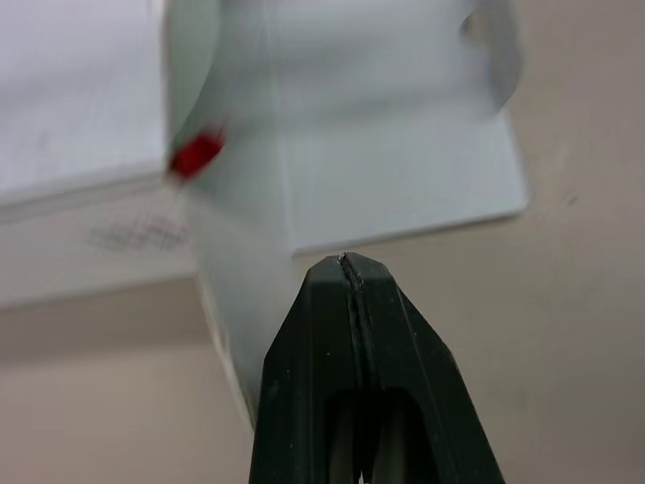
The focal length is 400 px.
Which of the point at (522, 219) or the point at (371, 343) is the shorter distance from the camera? Depth-wise, of the point at (522, 219) and the point at (371, 343), the nearer is the point at (371, 343).
Which of the point at (406, 211) or the point at (423, 347) is the shorter distance from the camera? Depth-wise, of the point at (406, 211) and the point at (423, 347), the nearer is the point at (423, 347).
Which of the point at (308, 273) or the point at (371, 186) is the shorter distance from the camera? Depth-wise, of the point at (308, 273) and the point at (371, 186), the nearer is the point at (308, 273).
please estimate depth for the point at (252, 48) Relative to the camera, the point at (252, 48) sits at a depth of 17.9 centimeters.
Distance from the point at (308, 273) to the point at (371, 343)? The Euclidean distance from the point at (371, 343) to the point at (308, 273) measures 2.5 centimeters.
